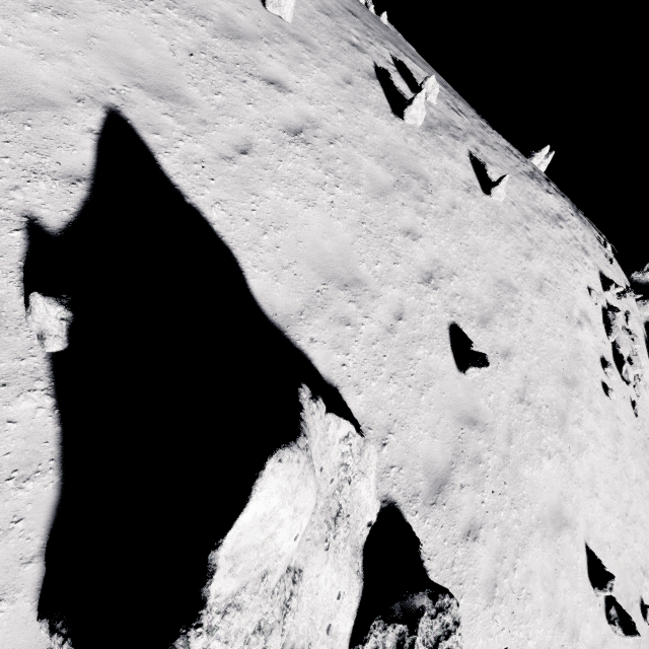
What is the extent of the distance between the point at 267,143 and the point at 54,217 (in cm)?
361

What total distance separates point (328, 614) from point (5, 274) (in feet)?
16.6

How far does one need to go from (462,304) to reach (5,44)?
877cm

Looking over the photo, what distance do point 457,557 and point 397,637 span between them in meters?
2.20

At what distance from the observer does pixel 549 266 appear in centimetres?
1174

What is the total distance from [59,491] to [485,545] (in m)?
6.90

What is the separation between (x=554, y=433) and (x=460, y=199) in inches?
274

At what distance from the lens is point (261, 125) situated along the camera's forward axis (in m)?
5.95

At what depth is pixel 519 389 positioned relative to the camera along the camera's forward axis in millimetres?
8352

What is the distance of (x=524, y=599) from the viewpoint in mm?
6398

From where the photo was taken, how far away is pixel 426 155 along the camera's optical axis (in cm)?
898

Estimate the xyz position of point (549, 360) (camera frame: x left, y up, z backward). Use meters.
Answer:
(-6.74, -1.08, -9.74)

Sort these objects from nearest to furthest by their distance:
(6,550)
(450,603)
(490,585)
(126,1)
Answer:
(6,550) < (450,603) < (126,1) < (490,585)

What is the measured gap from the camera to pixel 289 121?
6395mm

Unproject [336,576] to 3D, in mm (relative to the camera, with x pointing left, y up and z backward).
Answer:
(-135, -2926, -3768)

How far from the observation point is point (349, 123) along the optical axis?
7.46 metres

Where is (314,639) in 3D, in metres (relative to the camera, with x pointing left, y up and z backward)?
(0.10, -3.31, -3.42)

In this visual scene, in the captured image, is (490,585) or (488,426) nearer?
(490,585)

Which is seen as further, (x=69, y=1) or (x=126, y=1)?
(x=126, y=1)

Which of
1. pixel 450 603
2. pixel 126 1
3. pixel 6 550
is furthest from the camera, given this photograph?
pixel 126 1

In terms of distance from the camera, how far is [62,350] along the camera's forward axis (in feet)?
11.4

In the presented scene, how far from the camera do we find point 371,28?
10.3 metres

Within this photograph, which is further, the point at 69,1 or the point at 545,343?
the point at 545,343
